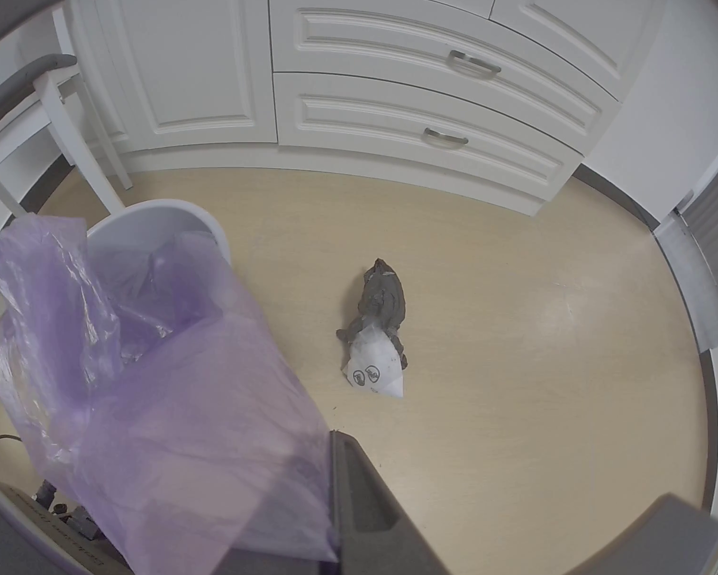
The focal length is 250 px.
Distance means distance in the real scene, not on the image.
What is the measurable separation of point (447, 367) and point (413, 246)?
0.272 metres

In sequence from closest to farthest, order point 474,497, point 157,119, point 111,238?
1. point 111,238
2. point 474,497
3. point 157,119

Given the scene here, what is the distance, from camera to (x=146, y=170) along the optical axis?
57.4cm

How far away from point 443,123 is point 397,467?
0.686 metres

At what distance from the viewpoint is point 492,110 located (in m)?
0.464

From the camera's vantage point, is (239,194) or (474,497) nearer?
(474,497)

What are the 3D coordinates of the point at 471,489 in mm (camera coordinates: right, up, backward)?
(200, -327, -318)

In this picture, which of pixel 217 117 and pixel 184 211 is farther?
pixel 217 117

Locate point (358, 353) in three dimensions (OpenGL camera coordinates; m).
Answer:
(0.001, -0.096, -0.355)

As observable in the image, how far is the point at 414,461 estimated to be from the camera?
33.2cm

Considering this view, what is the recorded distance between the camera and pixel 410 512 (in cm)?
28.8

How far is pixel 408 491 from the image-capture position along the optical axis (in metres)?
0.306

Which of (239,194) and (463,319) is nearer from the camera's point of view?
(463,319)

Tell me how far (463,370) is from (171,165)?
0.935 meters

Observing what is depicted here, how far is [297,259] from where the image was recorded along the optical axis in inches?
19.17

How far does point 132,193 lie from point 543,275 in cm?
120.0

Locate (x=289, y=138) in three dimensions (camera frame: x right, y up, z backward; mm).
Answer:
(-160, 373, -547)

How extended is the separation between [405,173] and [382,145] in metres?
0.109

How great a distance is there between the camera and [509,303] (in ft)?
1.731

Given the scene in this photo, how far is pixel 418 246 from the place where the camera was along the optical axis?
55.9 cm

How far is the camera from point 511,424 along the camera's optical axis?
1.270ft

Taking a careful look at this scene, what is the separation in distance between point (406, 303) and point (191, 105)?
682 millimetres

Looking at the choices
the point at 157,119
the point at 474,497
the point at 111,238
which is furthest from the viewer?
the point at 157,119
